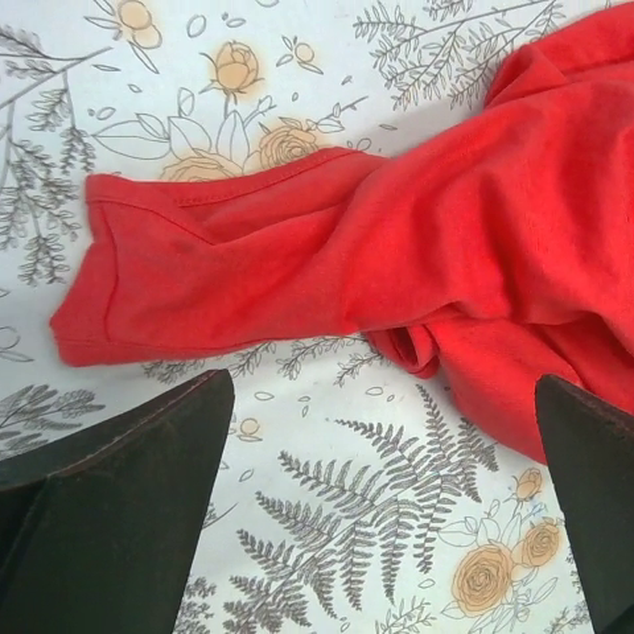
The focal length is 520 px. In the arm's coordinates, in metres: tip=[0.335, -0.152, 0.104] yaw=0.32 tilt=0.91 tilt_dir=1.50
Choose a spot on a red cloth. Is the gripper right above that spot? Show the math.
Red cloth: pixel (610, 231)
Going straight down, the gripper lands at: (297, 351)
Offset right in the picture ≈ 0.102 m
Offset up in the picture ≈ 0.050 m
Picture right, in the arm's axes = (cos(yaw), sin(yaw)) = (cos(0.32), sin(0.32)) = (0.949, 0.315)
Picture up, in the arm's axes = (-sin(yaw), cos(yaw)) = (-0.315, 0.949)
Move = offset right · picture right + offset up · picture up = 0.102 · (0.949, 0.315) + 0.050 · (-0.315, 0.949) = (0.081, 0.080) m
New position = tip + move = (0.335, -0.152) + (0.081, 0.080) = (0.416, -0.072) m
Length of the move = √(0.081² + 0.080²) = 0.114 m
Lined up (within 0.02 m)? 0.114 ≥ 0.02, so no
